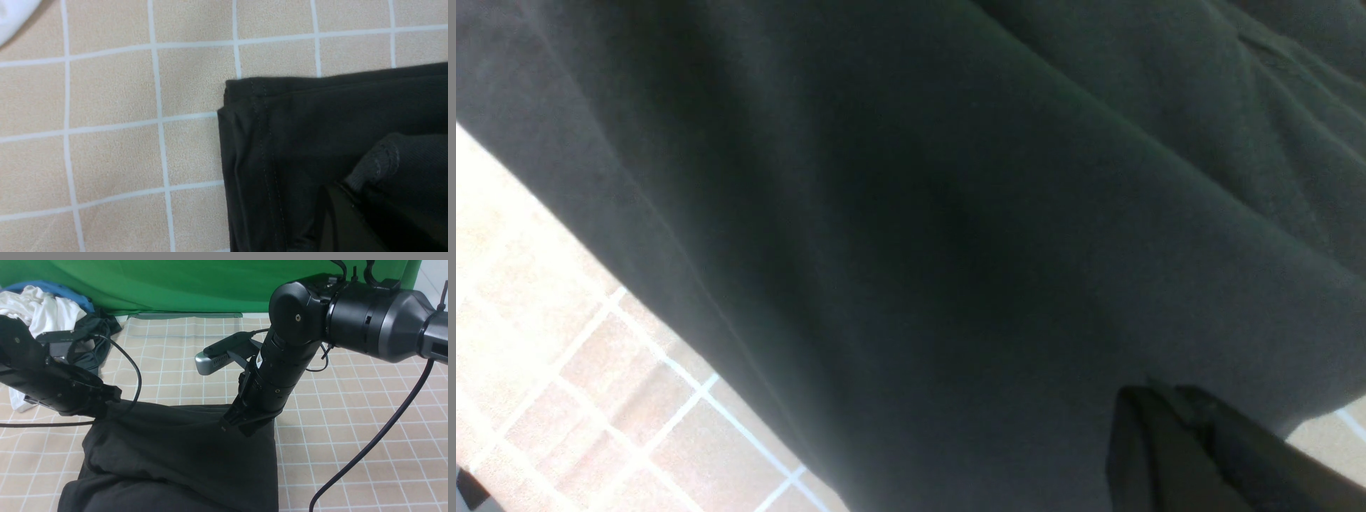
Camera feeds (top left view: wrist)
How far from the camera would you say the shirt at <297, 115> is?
169 millimeters

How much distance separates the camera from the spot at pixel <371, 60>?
181 millimeters

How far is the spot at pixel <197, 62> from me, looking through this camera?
168 millimeters

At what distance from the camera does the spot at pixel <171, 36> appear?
165 millimeters

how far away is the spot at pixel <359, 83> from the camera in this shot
176 millimeters

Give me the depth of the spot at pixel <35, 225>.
161 millimeters

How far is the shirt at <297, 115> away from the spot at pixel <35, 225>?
146 millimeters

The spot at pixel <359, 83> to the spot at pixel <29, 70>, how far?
173 millimeters

